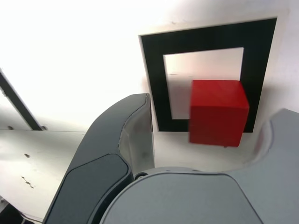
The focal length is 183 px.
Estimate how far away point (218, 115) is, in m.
0.132
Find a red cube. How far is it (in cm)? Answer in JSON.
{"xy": [216, 114], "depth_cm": 13.1}
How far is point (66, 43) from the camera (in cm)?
16.7
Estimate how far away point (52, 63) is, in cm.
18.4
